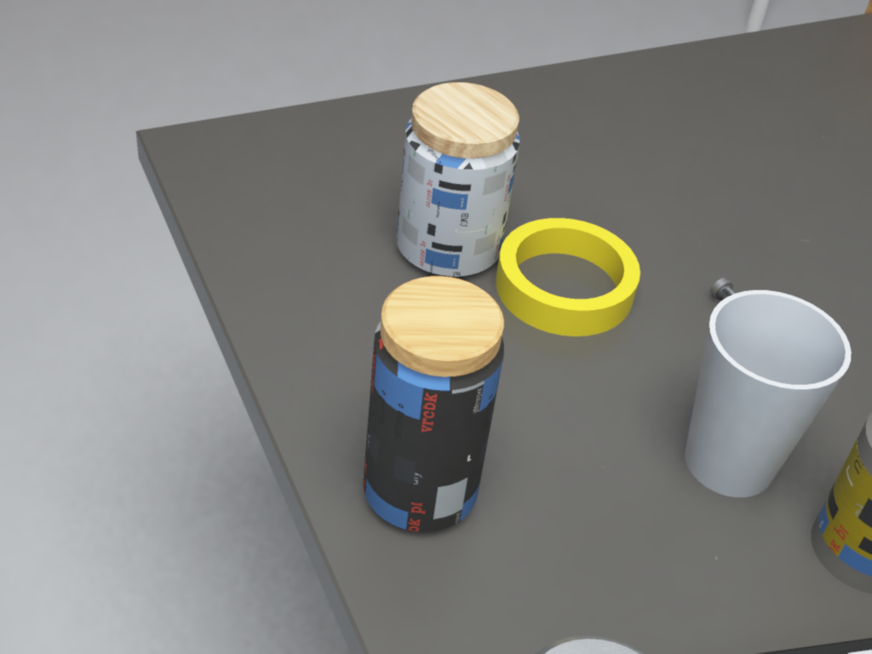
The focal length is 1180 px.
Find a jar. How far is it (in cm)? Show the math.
Location: (457, 179)
Opposite edges: (402, 174), (512, 184)
Size in the image = √((512 − 402)² + (184 − 174)²) = 110 px
Real size ≈ 7.3 cm
Distance = focal length × real size ÷ size in the image = 1180 × 7.3 ÷ 110 = 78.3 cm
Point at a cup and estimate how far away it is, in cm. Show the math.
Location: (751, 406)
Opposite edges: (691, 472), (806, 301)
Size in the image = √((806 − 691)² + (472 − 301)²) = 206 px
Real size ≈ 12.3 cm
Distance = focal length × real size ÷ size in the image = 1180 × 12.3 ÷ 206 = 70.5 cm
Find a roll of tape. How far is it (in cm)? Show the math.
Location: (559, 308)
Opposite edges: (498, 262), (635, 291)
Size in the image = √((635 − 498)² + (291 − 262)²) = 140 px
Real size ≈ 9.5 cm
Distance = focal length × real size ÷ size in the image = 1180 × 9.5 ÷ 140 = 80.1 cm
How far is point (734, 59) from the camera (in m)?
1.088
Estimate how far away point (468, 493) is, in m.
0.656
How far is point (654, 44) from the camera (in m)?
2.342
